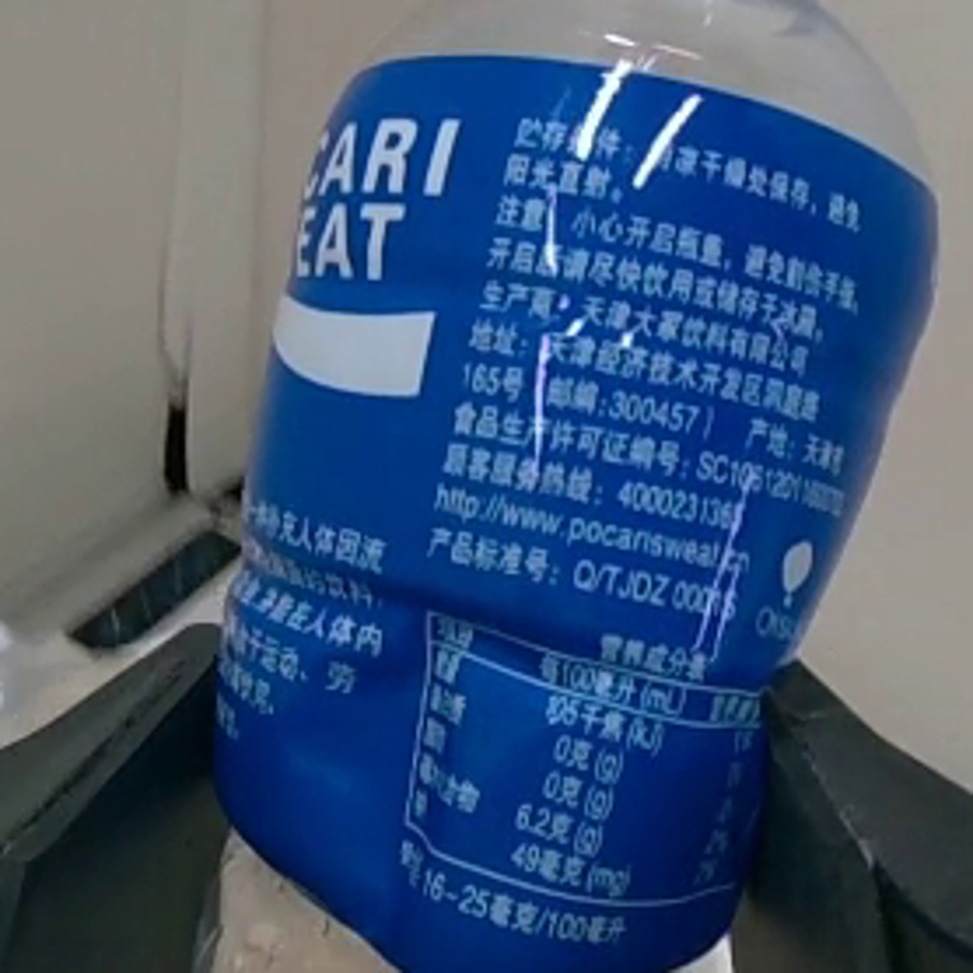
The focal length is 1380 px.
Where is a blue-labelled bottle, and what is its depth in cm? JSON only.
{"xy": [614, 236], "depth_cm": 10.2}
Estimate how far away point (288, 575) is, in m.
0.117
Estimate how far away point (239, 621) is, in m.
0.122
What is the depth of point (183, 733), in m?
0.121
